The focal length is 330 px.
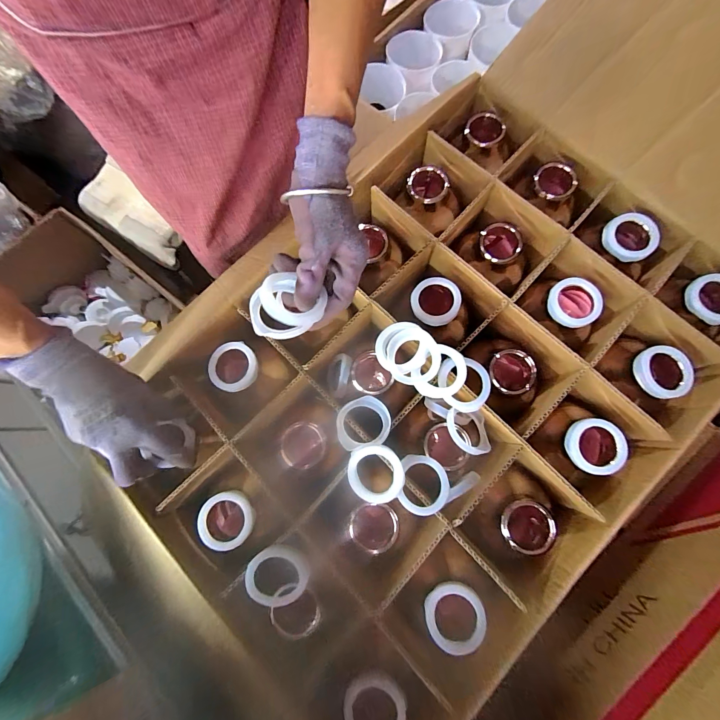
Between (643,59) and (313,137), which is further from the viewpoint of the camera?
(643,59)

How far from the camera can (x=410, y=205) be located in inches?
17.54

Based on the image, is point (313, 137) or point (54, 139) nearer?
point (313, 137)

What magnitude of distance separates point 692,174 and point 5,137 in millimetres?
1485

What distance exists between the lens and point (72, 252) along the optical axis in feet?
3.09

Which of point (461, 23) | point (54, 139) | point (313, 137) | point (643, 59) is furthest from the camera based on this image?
point (54, 139)

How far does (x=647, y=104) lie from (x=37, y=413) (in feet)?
3.31

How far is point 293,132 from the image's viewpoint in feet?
1.62

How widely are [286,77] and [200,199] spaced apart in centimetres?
20.7

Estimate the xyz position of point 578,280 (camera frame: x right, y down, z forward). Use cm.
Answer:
(25.4, -9.3, 38.7)

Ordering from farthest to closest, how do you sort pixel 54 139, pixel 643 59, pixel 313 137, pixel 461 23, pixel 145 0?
pixel 54 139
pixel 461 23
pixel 643 59
pixel 145 0
pixel 313 137

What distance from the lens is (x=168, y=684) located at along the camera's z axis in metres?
0.37

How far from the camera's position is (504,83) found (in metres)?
0.45

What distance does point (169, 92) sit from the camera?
1.282 ft

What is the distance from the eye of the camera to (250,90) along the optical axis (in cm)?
41.7

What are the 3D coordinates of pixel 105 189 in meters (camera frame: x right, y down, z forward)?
(-0.601, -0.401, 0.784)

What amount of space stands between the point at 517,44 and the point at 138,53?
0.46 metres

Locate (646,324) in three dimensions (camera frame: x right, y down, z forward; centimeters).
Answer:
(34.3, -4.2, 39.8)

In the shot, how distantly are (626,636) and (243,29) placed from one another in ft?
2.61

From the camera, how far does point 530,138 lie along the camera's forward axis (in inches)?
17.17

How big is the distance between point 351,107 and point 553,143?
0.32 meters

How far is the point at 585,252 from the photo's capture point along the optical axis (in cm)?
40.6

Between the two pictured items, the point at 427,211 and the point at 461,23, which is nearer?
the point at 427,211
